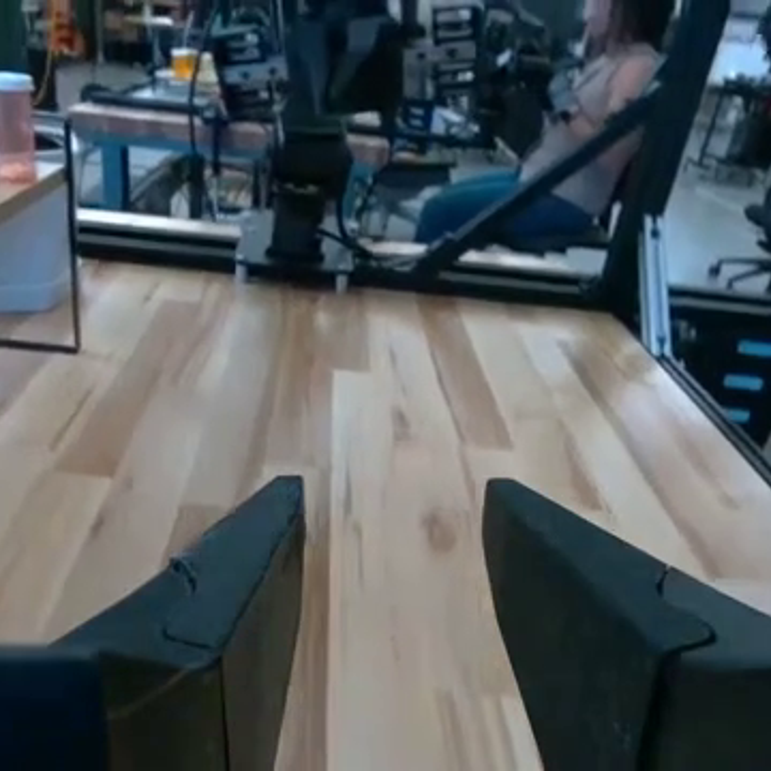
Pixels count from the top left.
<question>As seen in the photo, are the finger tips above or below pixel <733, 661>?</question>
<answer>In the photo, the finger tips are above pixel <733, 661>.</answer>
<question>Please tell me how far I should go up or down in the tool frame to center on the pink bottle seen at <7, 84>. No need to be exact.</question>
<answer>It's 9 cm up in the gripper's frame.</answer>
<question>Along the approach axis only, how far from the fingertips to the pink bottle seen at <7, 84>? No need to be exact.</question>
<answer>About 34 cm.</answer>
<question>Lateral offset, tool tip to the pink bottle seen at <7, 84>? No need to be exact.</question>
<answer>21 cm to the left, approximately.</answer>
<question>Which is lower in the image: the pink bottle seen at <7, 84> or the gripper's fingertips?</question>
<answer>The gripper's fingertips are lower in the image.</answer>
